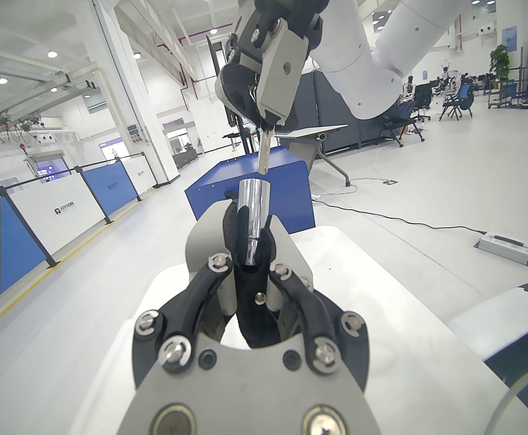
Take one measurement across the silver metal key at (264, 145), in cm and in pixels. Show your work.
Real span ≈ 2.9 cm
Edges: (261, 174), (267, 129)
Apparent span = √((267 − 261)² + (174 − 129)²) = 45 px
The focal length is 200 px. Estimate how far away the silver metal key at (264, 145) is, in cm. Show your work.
Distance from the camera = focal length × real span ÷ apparent span = 200 × 2.9 ÷ 45 = 12.9 cm
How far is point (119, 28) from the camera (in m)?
3.884
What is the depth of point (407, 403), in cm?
21.2
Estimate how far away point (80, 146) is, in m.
5.175
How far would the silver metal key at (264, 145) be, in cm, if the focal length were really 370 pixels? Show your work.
Distance from the camera = focal length × real span ÷ apparent span = 370 × 2.9 ÷ 45 = 23.8 cm
